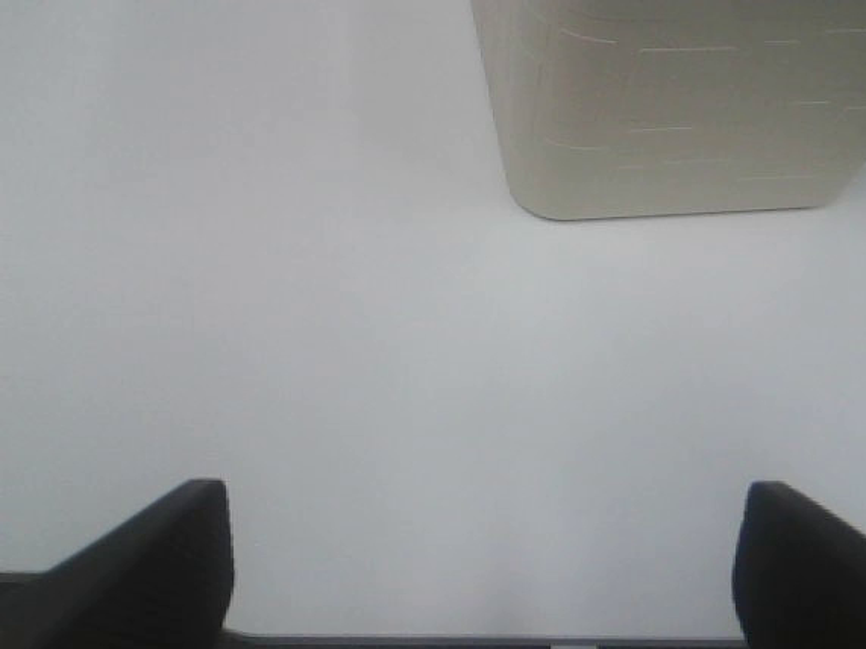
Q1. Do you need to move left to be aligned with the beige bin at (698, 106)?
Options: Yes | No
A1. No

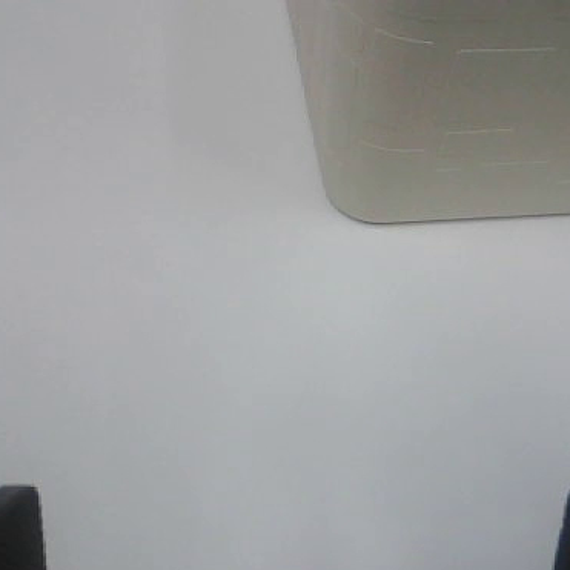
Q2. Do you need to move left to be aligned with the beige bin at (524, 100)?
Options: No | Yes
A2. No

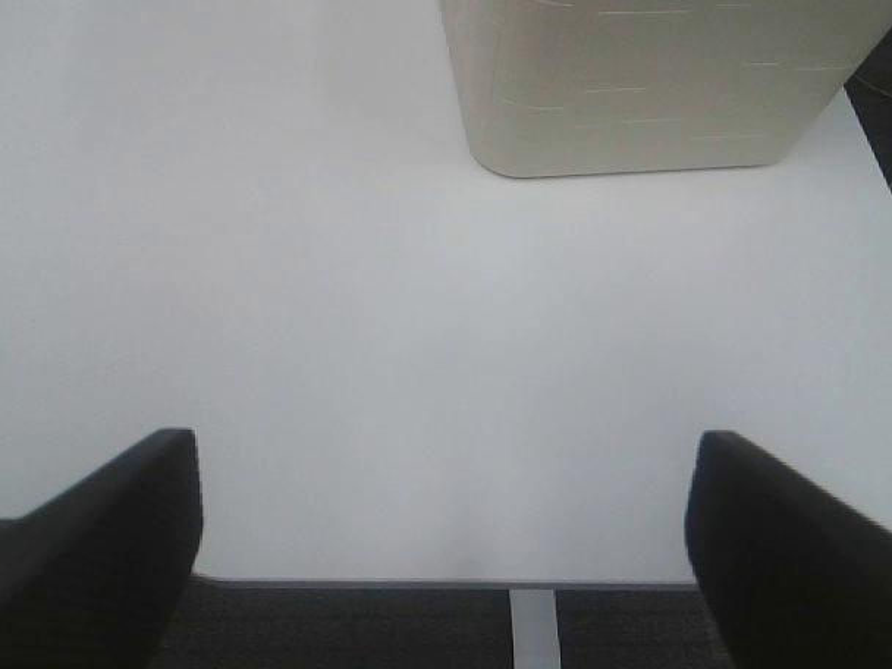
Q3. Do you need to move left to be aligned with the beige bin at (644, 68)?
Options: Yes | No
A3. No

